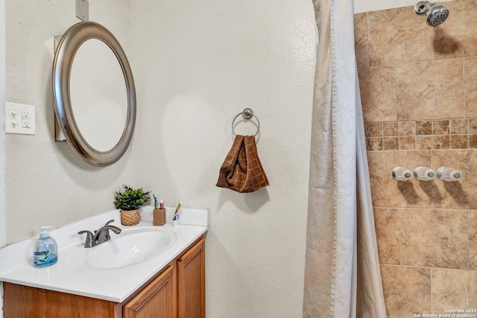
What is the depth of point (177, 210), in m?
1.472
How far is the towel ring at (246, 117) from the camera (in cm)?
141.7
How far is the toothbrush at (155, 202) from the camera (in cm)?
147.2
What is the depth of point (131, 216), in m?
1.454
